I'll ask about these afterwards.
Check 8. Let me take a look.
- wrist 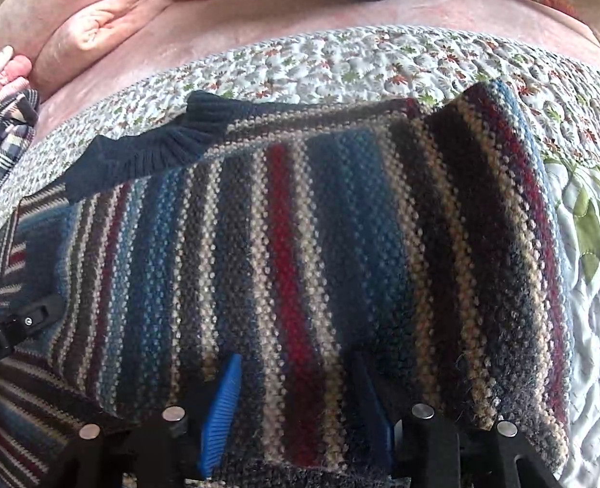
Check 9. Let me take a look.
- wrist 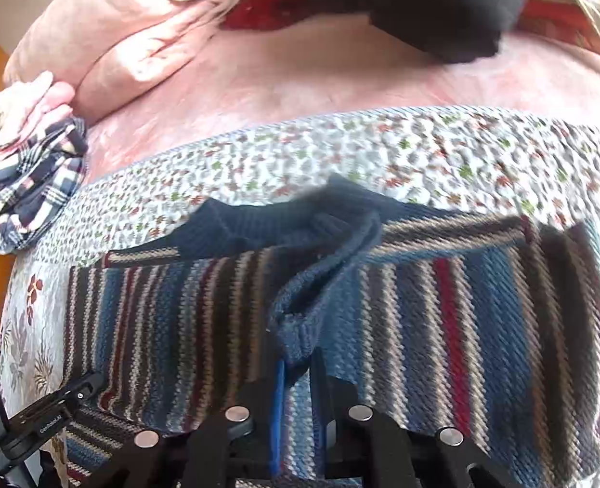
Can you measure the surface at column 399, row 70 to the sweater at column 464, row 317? 0.301 m
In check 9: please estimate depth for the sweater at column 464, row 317 0.156 m
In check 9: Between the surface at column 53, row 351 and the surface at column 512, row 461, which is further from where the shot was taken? the surface at column 53, row 351
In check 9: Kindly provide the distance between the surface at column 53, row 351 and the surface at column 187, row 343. 0.301 m
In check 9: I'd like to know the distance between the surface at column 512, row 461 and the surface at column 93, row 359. 0.378 m
